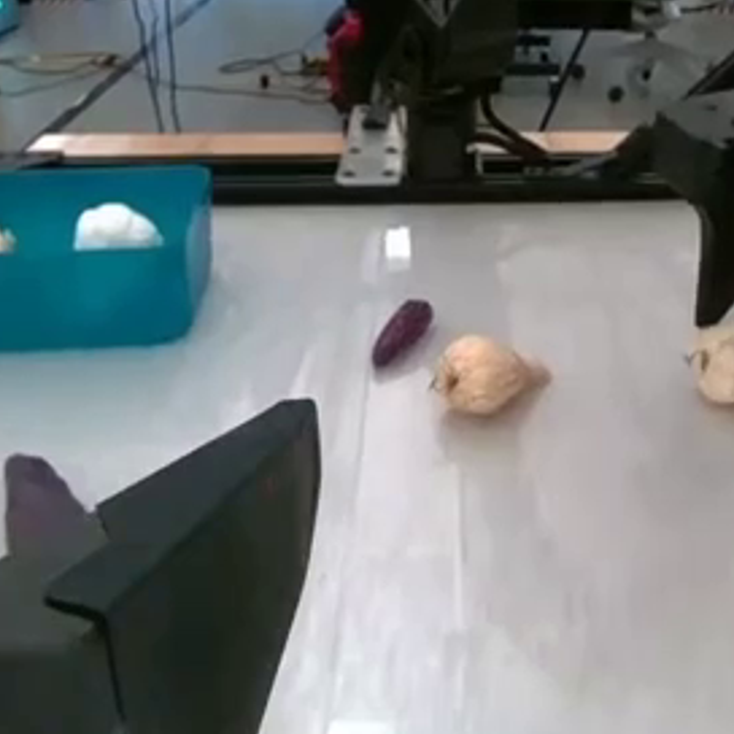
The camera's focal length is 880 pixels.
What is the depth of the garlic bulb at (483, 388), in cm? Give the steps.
True size: about 4.0 cm
Endpoints: (469, 415), (507, 346)
Size in the image = sqrt((507 - 469)^2 + (415 - 346)^2) = 79 px
Depth = focal length * true size / size in the image = 880 * 4.0 / 79 = 44.6 cm
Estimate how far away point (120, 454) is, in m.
0.43
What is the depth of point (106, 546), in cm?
6.8
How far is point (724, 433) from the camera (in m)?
0.45
